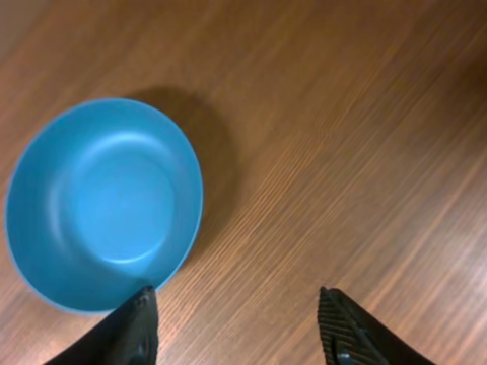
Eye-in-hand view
1. The gripper needs to line up with the blue bowl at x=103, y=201; what side-to-side move does that take? (Unit: centimeters)
15.4 left
2. Forward distance along the tool axis, fingertips to the blue bowl? (Unit: centimeters)
23.7
